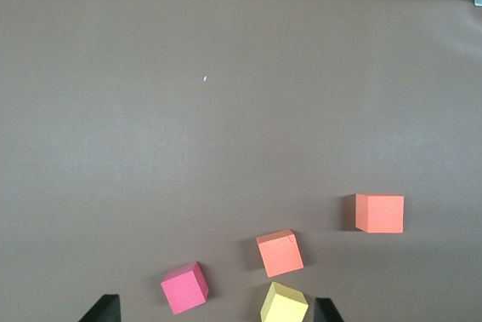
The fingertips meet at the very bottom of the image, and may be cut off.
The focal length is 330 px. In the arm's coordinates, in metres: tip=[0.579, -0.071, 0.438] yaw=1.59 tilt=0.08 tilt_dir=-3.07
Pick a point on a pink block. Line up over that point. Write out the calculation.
Pink block: at (185, 286)
Where the gripper would land: (234, 221)
Offset right in the image ≈ -0.083 m
Offset up in the image ≈ -0.102 m
Image right, in the arm's axes = (cos(yaw), sin(yaw)) = (cos(1.59), sin(1.59)) = (-0.019, 1.000)
Image up, in the arm's axes = (-sin(yaw), cos(yaw)) = (-1.000, -0.019)
Move = offset right * image right + offset up * image up = -0.083 * (-0.019, 1.000) + (-0.102) * (-1.000, -0.019) = (0.104, -0.081) m
New position = tip + move = (0.579, -0.071) + (0.104, -0.081) = (0.683, -0.152) m
Length of the move = sqrt(0.104^2 + (-0.081)^2) = 0.132 m
Already lined up (within 0.02 m)? 0.132 >= 0.02, so no
